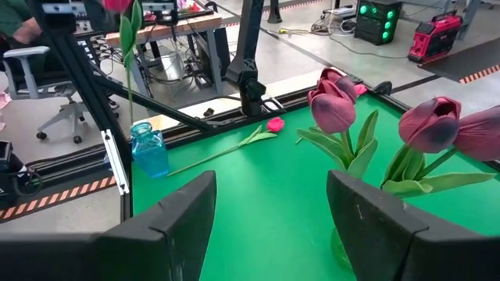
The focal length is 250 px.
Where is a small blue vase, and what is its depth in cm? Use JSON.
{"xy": [150, 155], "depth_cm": 56.2}
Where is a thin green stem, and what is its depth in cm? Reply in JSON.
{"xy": [430, 168], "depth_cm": 21.6}
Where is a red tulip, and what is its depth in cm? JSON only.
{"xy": [430, 121], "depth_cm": 15.3}
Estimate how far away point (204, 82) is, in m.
2.429
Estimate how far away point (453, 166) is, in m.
0.534
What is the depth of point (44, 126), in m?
2.460
